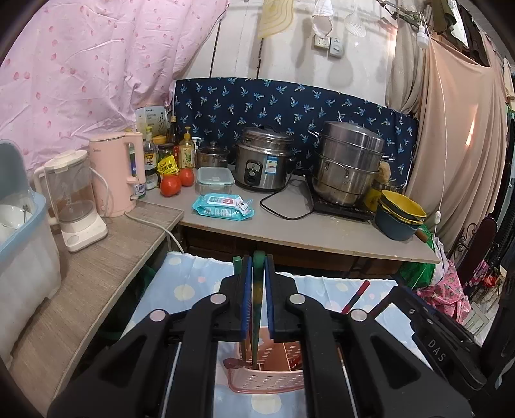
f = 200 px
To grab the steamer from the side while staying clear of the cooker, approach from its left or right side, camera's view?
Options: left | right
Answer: right
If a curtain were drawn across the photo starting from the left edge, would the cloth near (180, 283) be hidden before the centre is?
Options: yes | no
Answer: yes
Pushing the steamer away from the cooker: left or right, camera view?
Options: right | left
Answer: right
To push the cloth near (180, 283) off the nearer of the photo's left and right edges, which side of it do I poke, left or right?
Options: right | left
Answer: right
